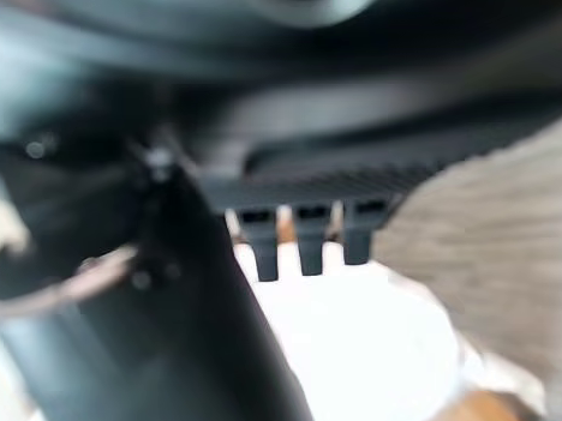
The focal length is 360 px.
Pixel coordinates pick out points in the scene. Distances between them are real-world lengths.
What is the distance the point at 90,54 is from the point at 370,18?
0.110 ft

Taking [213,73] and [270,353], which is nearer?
[213,73]

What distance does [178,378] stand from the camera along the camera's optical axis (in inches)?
2.36

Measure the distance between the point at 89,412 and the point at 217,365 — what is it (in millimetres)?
22

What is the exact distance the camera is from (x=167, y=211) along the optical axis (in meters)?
0.062

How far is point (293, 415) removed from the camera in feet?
0.239

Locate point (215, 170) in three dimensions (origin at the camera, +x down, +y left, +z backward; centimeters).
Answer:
(-0.7, 1.1, -6.2)

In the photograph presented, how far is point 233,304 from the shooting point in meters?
0.067

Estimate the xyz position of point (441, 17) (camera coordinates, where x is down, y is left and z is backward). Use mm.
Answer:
(-24, -20, -45)

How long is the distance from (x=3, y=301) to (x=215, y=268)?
0.031 meters

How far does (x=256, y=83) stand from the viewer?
0.050 m

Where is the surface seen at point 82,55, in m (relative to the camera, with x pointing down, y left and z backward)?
(-0.018, 0.023, -0.046)

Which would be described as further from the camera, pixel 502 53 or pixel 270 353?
pixel 270 353

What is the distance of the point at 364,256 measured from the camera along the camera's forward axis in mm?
147

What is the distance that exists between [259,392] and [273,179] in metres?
0.041

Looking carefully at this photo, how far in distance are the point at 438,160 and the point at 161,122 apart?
0.048 m

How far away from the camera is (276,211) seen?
0.125 m

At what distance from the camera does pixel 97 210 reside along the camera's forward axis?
0.190ft

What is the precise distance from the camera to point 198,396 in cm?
6.1
